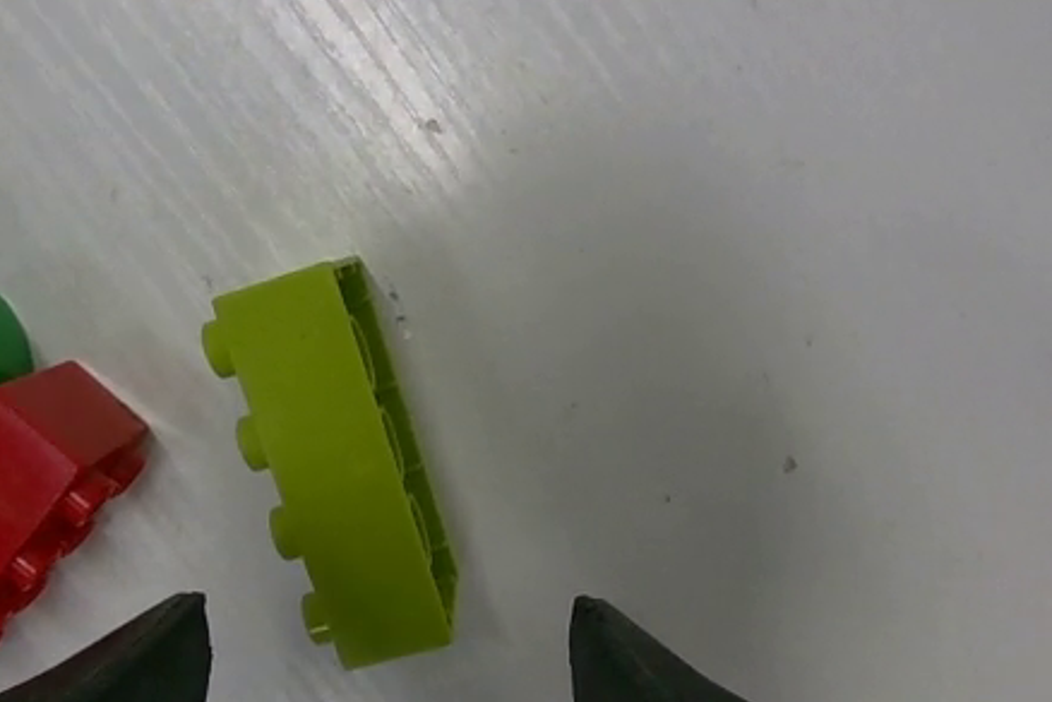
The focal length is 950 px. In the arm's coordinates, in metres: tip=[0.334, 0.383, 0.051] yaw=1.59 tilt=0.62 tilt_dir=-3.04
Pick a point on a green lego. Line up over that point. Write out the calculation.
Green lego: pixel (330, 424)
Where the gripper would land: (386, 611)
Offset right in the picture ≈ -0.008 m
Offset up in the picture ≈ 0.031 m
Picture right, in the arm's axes = (cos(yaw), sin(yaw)) = (cos(1.59), sin(1.59)) = (-0.019, 1.000)
Picture up, in the arm's axes = (-sin(yaw), cos(yaw)) = (-1.000, -0.019)
Move = offset right * picture right + offset up * picture up = -0.008 * (-0.019, 1.000) + 0.031 * (-1.000, -0.019) = (-0.031, -0.009) m
Target = tip + move = (0.334, 0.383) + (-0.031, -0.009) = (0.303, 0.374) m
Distance to move = sqrt((-0.031)^2 + (-0.009)^2) = 0.032 m
Lined up before moving (within 0.02 m)? 0.032 >= 0.02, so no
